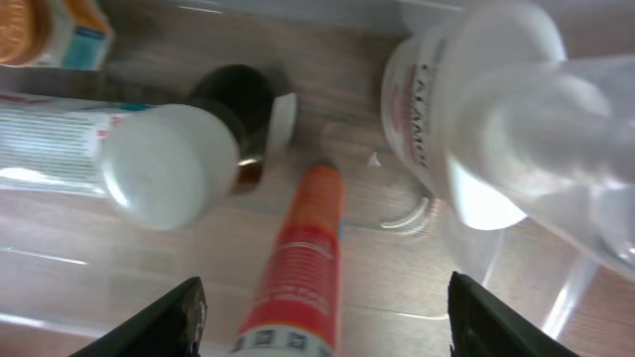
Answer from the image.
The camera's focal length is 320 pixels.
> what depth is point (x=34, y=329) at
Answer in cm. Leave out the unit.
25.2
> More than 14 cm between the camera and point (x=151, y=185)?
No.
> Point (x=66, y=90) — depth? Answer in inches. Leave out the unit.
7.5
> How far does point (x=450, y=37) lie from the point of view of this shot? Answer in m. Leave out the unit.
0.085
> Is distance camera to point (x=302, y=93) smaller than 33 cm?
Yes.
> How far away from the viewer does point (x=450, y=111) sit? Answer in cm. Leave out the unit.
8.3
